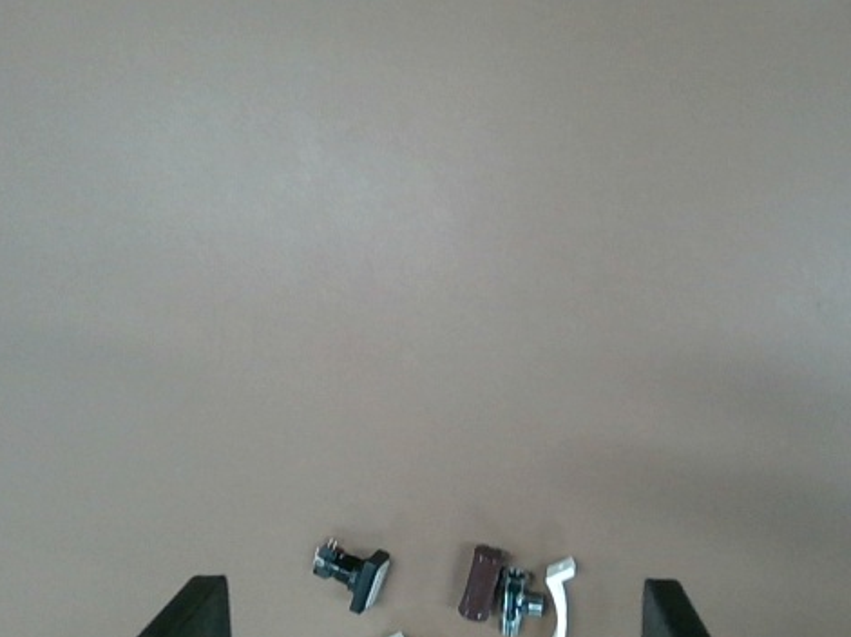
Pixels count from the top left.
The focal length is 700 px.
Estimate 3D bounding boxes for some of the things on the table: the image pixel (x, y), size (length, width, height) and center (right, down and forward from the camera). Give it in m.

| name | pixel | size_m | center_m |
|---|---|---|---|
| black metal connector | [363, 578] | [0.065, 0.050, 0.028] | [-0.068, 0.225, 0.628] |

